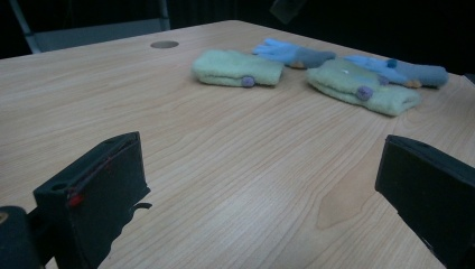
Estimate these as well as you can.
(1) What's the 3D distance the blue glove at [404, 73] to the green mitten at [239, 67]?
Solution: Straight line: 0.222 m.
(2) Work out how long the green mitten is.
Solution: I'd say 0.108 m.
